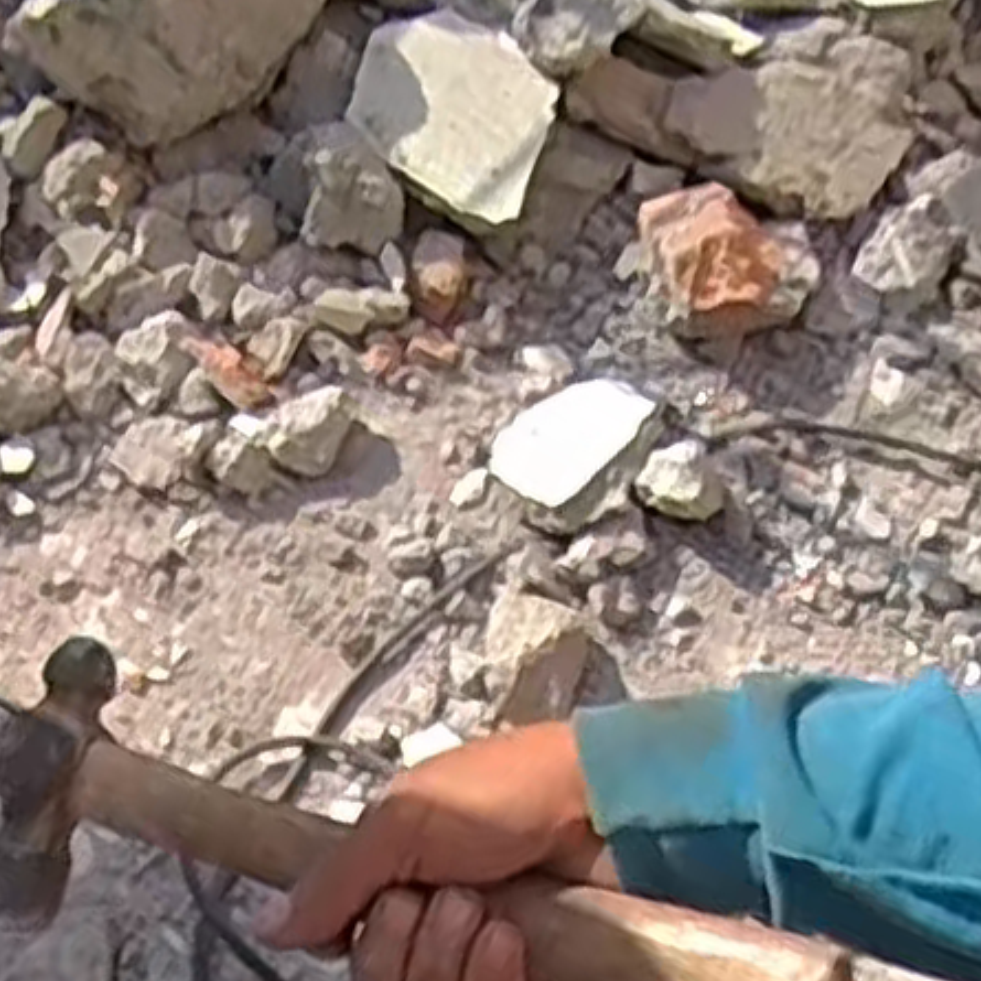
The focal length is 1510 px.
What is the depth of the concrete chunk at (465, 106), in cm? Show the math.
Edges: (354, 78), (543, 150)
Real span ≈ 13.4 cm
Span in pixels = √((543 − 354)² + (150 − 78)²) = 202 px
Depth = focal length × real span ÷ span in pixels = 1510 × 13.4 ÷ 202 = 100.2 cm
